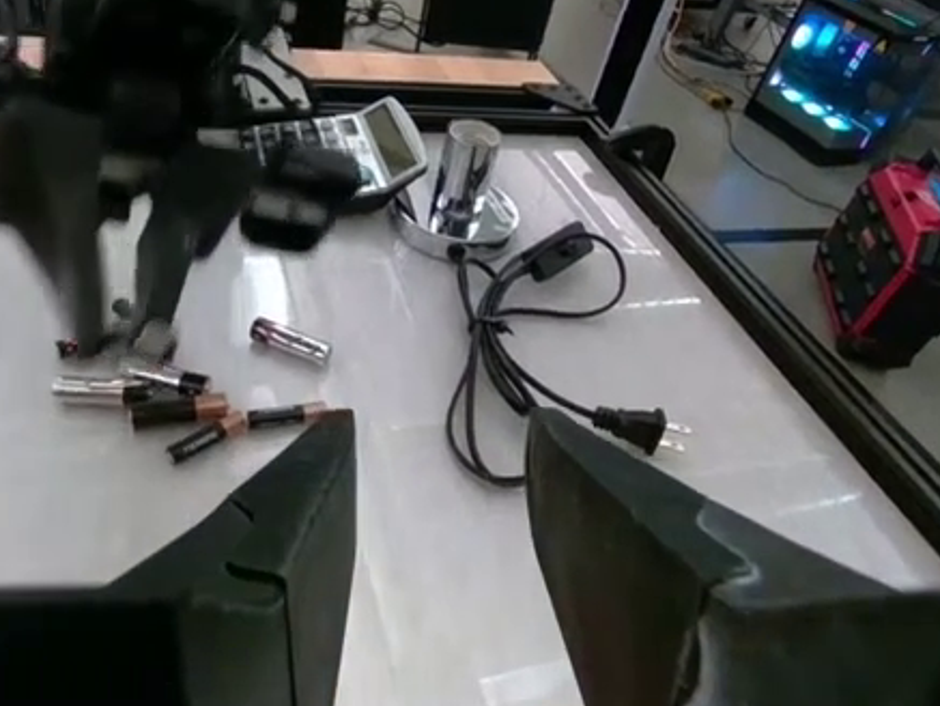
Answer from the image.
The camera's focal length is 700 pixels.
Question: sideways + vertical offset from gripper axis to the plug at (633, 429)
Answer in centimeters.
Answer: Shift 13 centimeters right and 13 centimeters down.

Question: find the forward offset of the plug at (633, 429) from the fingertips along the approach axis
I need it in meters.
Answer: 0.24 meters along the approach axis.

